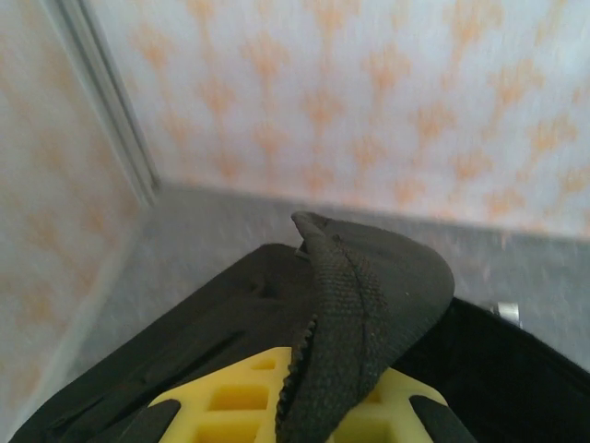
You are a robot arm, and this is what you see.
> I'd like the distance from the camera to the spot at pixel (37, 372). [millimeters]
423 mm
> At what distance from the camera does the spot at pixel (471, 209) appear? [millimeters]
559 mm
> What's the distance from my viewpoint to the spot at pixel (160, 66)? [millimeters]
462 mm
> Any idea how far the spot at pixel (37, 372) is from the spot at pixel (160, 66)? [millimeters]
401 mm
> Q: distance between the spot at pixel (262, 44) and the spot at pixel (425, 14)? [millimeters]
177 mm
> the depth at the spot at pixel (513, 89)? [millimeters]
405 mm
